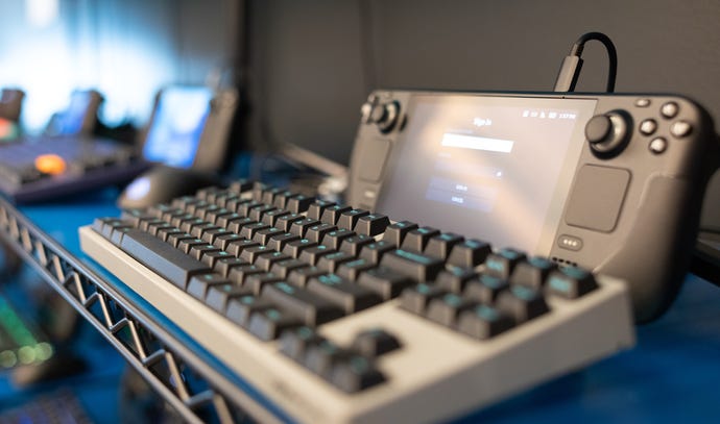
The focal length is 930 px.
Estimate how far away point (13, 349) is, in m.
1.49
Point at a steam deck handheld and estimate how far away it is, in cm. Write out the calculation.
Position in the image: (548, 175)
Edges: (357, 144), (701, 200)
Apparent size = √((701 − 357)² + (200 − 144)²) = 349 px
Real size ≈ 26.5 cm
Depth = focal length × real size ÷ apparent size = 930 × 26.5 ÷ 349 = 70.6 cm
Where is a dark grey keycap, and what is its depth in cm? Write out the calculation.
Position in the image: (162, 257)
Edges: (122, 238), (206, 272)
Apparent size = √((206 − 122)² + (272 − 238)²) = 91 px
Real size ≈ 6.8 cm
Depth = focal length × real size ÷ apparent size = 930 × 6.8 ÷ 91 = 69.5 cm
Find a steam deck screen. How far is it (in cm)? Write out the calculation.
Position in the image: (487, 166)
Edges: (385, 182), (579, 153)
Apparent size = √((579 − 385)² + (182 − 153)²) = 196 px
Real size ≈ 15.9 cm
Depth = focal length × real size ÷ apparent size = 930 × 15.9 ÷ 196 = 75.4 cm
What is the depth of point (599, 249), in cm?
66.6
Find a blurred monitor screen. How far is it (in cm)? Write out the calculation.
Position in the image: (177, 125)
Edges: (162, 163), (194, 86)
Apparent size = √((194 − 162)² + (163 − 86)²) = 83 px
Real size ≈ 12.0 cm
Depth = focal length × real size ÷ apparent size = 930 × 12.0 ÷ 83 = 134.5 cm
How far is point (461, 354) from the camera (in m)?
0.54
